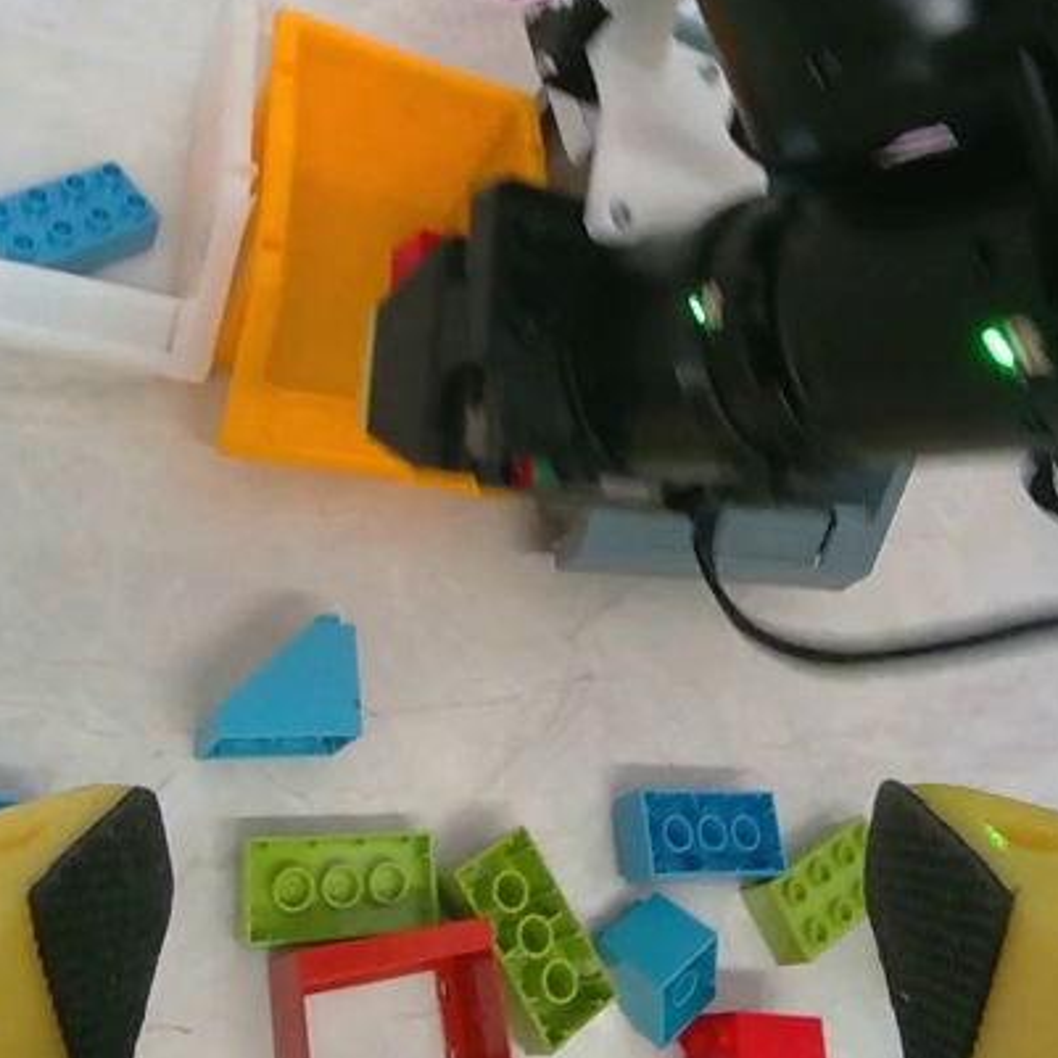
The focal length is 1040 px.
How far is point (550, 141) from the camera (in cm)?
46.3
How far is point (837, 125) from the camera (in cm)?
15.9
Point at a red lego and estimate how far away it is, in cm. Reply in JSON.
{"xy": [457, 948], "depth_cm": 31.9}
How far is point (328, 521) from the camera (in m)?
0.404
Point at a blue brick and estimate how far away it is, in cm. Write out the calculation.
Location: (679, 835)
Opposite edges: (701, 792), (701, 877)
Apparent size = 877 - 792 = 85 px
Physical size ≈ 3.1 cm
Distance from the camera = focal length · physical size / apparent size = 1040 · 3.1 / 85 = 37.9 cm
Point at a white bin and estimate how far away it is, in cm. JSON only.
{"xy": [64, 30], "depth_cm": 43.2}
